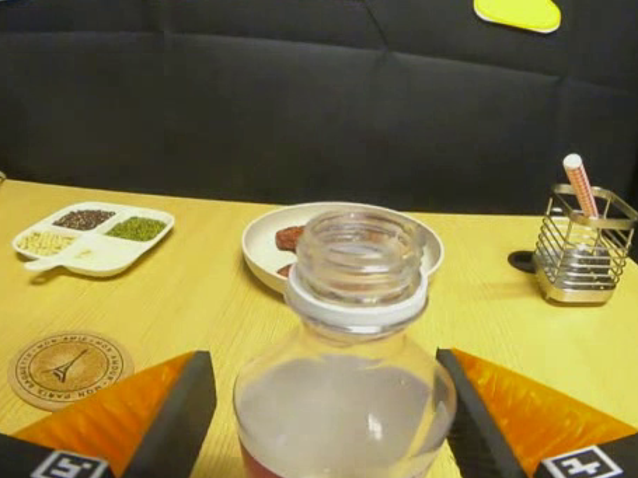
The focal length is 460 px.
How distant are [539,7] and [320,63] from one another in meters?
0.355

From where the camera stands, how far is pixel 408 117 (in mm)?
628

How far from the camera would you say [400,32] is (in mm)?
573

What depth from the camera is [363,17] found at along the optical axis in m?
0.564

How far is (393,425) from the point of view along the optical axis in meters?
0.108

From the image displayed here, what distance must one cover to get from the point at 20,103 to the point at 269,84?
432 millimetres

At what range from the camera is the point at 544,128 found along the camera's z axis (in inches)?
24.97

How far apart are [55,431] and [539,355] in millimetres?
340

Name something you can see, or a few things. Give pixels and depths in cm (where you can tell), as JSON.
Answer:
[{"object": "round cork coaster", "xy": [68, 369], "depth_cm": 27.8}, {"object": "white divided tray", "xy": [94, 237], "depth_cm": 46.8}, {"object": "clear glass bottle", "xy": [342, 391]}, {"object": "pale plate", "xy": [265, 251]}, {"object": "wire holder", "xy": [585, 248]}]

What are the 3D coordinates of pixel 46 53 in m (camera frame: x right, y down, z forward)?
(-0.439, -0.317, 0.582)

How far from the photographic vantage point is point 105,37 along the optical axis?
57.3 centimetres

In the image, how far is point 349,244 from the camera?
107mm

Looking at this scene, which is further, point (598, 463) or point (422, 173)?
point (422, 173)

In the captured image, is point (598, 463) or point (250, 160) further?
point (250, 160)

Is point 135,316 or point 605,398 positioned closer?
point 605,398

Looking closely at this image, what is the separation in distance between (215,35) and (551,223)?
0.522 m

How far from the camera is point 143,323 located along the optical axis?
0.351 m

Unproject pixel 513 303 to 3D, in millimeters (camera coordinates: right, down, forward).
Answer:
(181, 74, 402)
